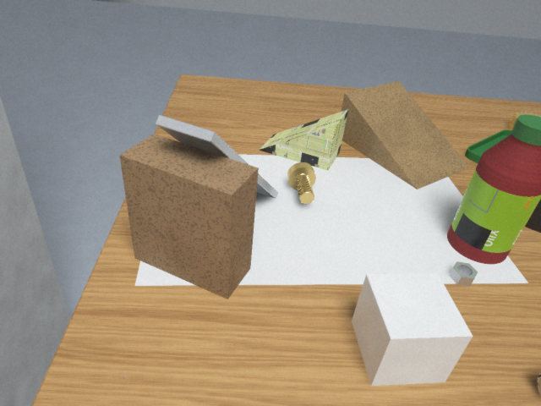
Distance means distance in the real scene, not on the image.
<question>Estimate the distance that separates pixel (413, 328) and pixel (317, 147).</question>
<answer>roughly 10.9 inches</answer>
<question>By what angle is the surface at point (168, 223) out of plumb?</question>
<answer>roughly 0°</answer>
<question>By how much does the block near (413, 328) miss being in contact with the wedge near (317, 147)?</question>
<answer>roughly 8.6 inches</answer>
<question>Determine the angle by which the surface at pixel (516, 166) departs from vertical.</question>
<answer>roughly 31°</answer>
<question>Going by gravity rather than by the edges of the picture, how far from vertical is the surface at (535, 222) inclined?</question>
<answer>roughly 0°</answer>
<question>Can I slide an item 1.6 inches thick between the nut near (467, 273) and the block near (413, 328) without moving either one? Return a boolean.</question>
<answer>true</answer>
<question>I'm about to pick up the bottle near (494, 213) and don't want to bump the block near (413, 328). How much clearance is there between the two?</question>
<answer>roughly 4.1 inches</answer>
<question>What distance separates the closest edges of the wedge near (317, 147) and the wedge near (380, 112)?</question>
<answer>roughly 1.0 inches</answer>
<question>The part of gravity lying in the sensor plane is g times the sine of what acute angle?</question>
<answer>roughly 53°</answer>
